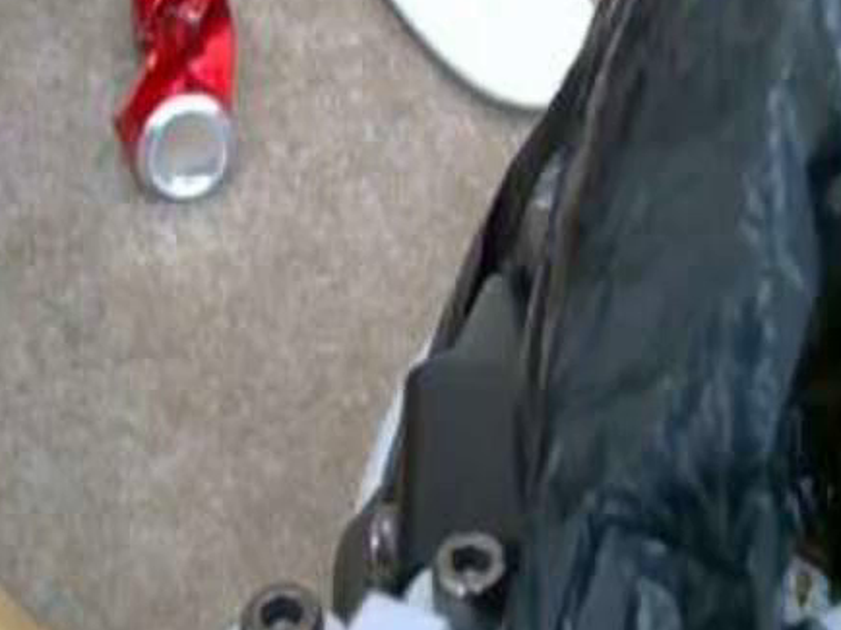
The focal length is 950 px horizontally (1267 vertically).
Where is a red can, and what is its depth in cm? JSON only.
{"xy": [179, 76], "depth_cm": 53.8}
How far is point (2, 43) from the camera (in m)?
0.559
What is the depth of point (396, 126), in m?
0.593
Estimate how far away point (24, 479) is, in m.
0.466
